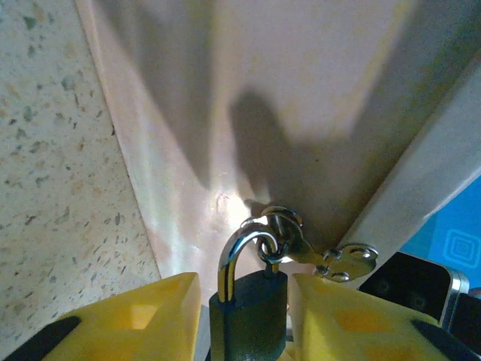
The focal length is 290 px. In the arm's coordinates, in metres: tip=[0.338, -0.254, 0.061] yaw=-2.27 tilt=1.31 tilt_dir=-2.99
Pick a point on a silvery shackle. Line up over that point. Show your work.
Silvery shackle: pixel (231, 252)
Spot straight below the gripper: (106, 234)
Error right in the picture ≈ 0.007 m
Error up in the picture ≈ 0.021 m, ignoring height (the point only appears below the landing spot because of the viewpoint)
Picture right, in the arm's axes = (cos(yaw), sin(yaw)) = (cos(-2.27), sin(-2.27)) = (-0.644, -0.765)
Picture up, in the arm's axes = (-sin(yaw), cos(yaw)) = (0.765, -0.644)
Move = error right × picture right + error up × picture up = 0.007 × (-0.644, -0.765) + 0.021 × (0.765, -0.644) = (0.012, -0.019) m
New position = tip + move = (0.338, -0.254) + (0.012, -0.019) = (0.350, -0.273) m
Distance to move = √(0.012² + (-0.019)²) = 0.022 m
Lined up before the move (within 0.02 m)? 0.022 ≥ 0.02, so no
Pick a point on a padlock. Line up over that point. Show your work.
Padlock: pixel (248, 312)
Spot straight below the gripper: (106, 234)
Error right in the picture ≈ -0.006 m, ignoring height (the point only appears right of the landing spot because of the viewpoint)
Error up in the picture ≈ 0.016 m, ignoring height (the point only appears below the landing spot because of the viewpoint)
Picture right, in the arm's axes = (cos(yaw), sin(yaw)) = (cos(-2.27), sin(-2.27)) = (-0.644, -0.765)
Picture up, in the arm's axes = (-sin(yaw), cos(yaw)) = (0.765, -0.644)
Move = error right × picture right + error up × picture up = -0.006 × (-0.644, -0.765) + 0.016 × (0.765, -0.644) = (0.016, -0.006) m
New position = tip + move = (0.338, -0.254) + (0.016, -0.006) = (0.354, -0.260) m
Distance to move = √(0.016² + (-0.006)²) = 0.017 m
Lined up before the move (within 0.02 m)? 0.017 < 0.02, so yes
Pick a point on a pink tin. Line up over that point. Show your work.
Pink tin: pixel (225, 90)
Spot straight below the gripper: (106, 234)
Error right in the picture ≈ 0.035 m
Error up in the picture ≈ 0.048 m
Picture right, in the arm's axes = (cos(yaw), sin(yaw)) = (cos(-2.27), sin(-2.27)) = (-0.644, -0.765)
Picture up, in the arm's axes = (-sin(yaw), cos(yaw)) = (0.765, -0.644)
Move = error right × picture right + error up × picture up = 0.035 × (-0.644, -0.765) + 0.048 × (0.765, -0.644) = (0.014, -0.058) m
New position = tip + move = (0.338, -0.254) + (0.014, -0.058) = (0.352, -0.312) m
Distance to move = √(0.014² + (-0.058)²) = 0.060 m
Lined up before the move (within 0.02 m)? 0.060 ≥ 0.02, so no
